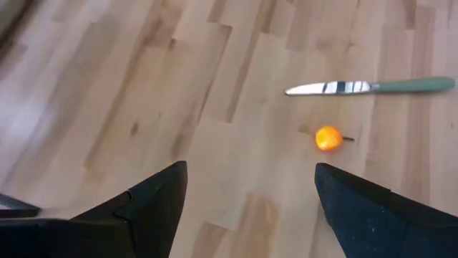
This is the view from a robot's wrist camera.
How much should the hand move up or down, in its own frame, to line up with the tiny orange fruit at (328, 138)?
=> The up/down offset of the tiny orange fruit at (328, 138) from the tool axis, in the gripper's own frame, is 5 cm down.
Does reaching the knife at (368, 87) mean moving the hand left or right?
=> For alignment with the knife at (368, 87), the direction of travel is right.
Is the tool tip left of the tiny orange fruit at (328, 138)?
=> Yep.
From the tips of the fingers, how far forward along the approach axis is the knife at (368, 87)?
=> Along the tool axis, the knife at (368, 87) sits beyond the tool tip by 22 cm.
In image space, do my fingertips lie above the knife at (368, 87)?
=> Nope.
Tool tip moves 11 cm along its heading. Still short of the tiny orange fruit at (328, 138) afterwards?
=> Yep.
